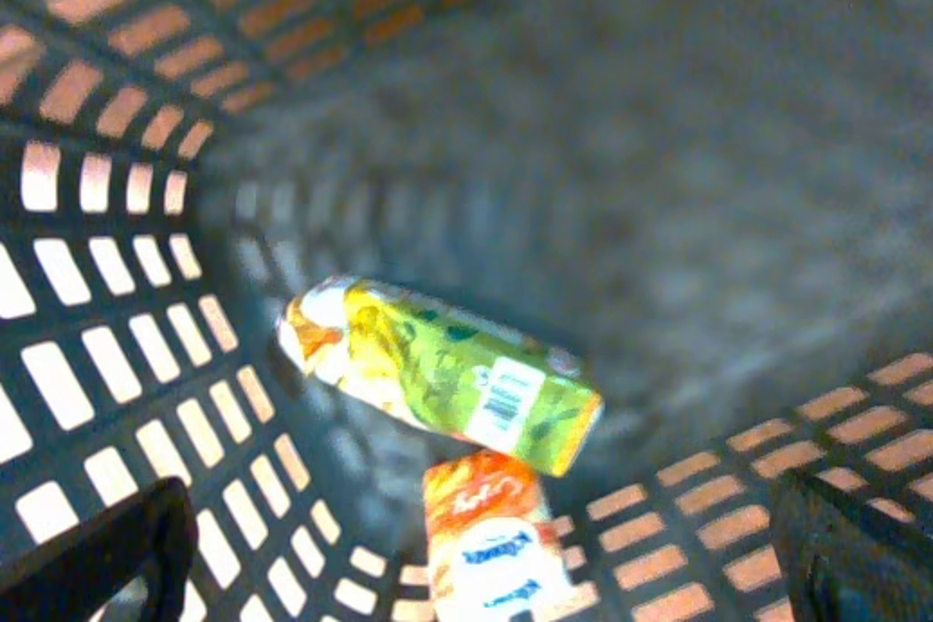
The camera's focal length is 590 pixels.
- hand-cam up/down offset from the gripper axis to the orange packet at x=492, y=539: Down 12 cm.
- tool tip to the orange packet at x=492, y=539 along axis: 10 cm.
